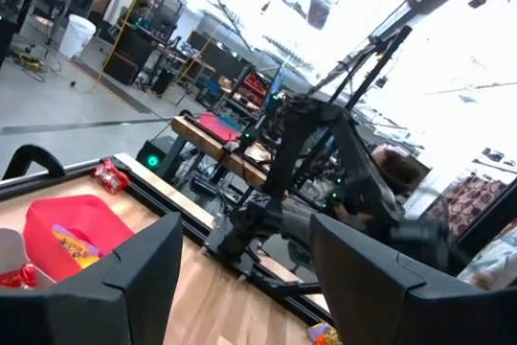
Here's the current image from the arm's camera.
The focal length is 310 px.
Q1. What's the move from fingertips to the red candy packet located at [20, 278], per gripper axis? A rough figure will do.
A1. That's 23 centimeters to the left, 17 centimeters down and 18 centimeters forward.

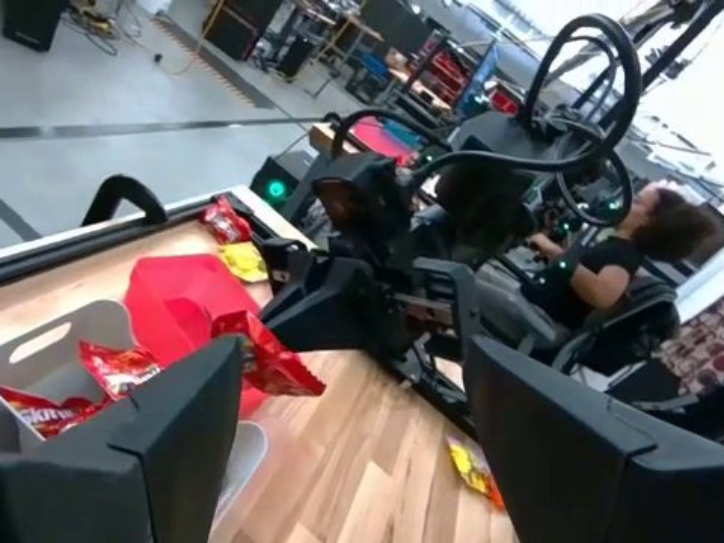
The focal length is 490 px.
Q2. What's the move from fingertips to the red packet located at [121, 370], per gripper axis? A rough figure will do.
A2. That's 17 centimeters to the left, 16 centimeters down and 25 centimeters forward.

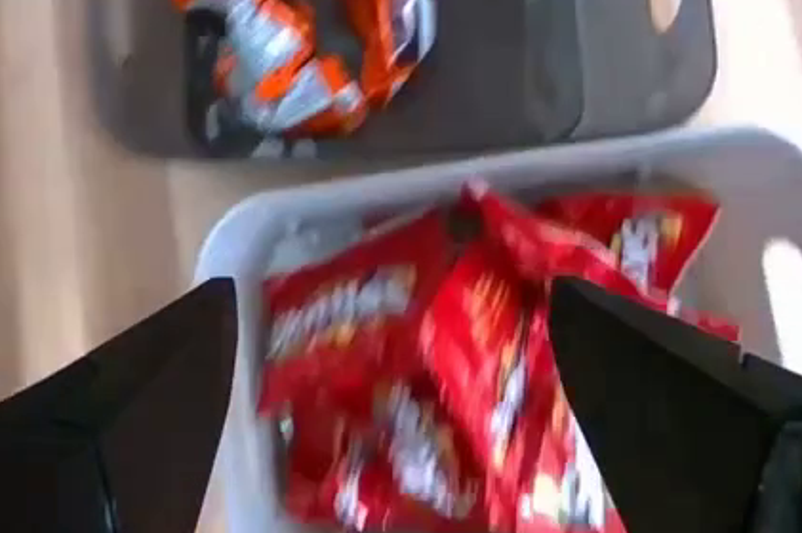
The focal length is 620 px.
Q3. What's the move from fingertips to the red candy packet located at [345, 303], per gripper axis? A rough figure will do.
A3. That's 1 centimeter to the left, 6 centimeters down and 10 centimeters forward.

